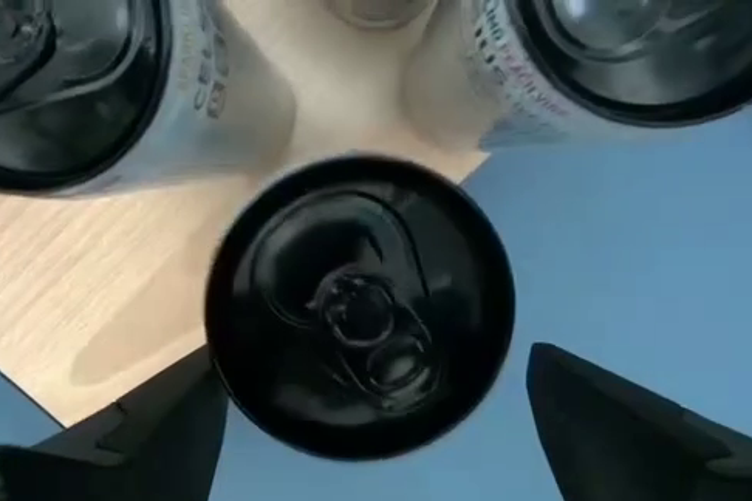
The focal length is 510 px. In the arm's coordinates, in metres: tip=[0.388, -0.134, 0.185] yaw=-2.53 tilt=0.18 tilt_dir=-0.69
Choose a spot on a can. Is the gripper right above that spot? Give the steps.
Can: pixel (56, 98)
Going straight down, the gripper lands at: (384, 366)
Offset right in the image ≈ -0.055 m
Offset up in the image ≈ 0.053 m
Image right, in the arm's axes = (cos(yaw), sin(yaw)) = (cos(-2.53), sin(-2.53)) = (-0.819, -0.574)
Image up, in the arm's axes = (-sin(yaw), cos(yaw)) = (0.574, -0.819)
Move = offset right × image right + offset up × image up = -0.055 × (-0.819, -0.574) + 0.053 × (0.574, -0.819) = (0.075, -0.012) m
Target = tip + move = (0.388, -0.134) + (0.075, -0.012) = (0.463, -0.146) m
Distance to move = √(0.075² + (-0.012)²) = 0.076 m
Lined up (within 0.02 m)? 0.076 ≥ 0.02, so no
